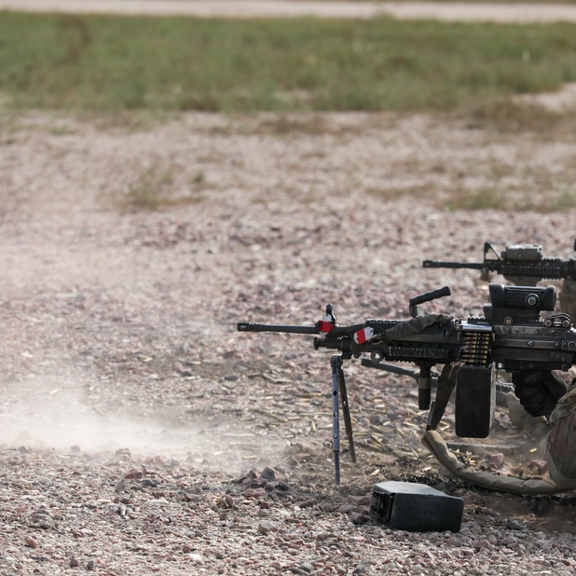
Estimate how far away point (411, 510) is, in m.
8.758
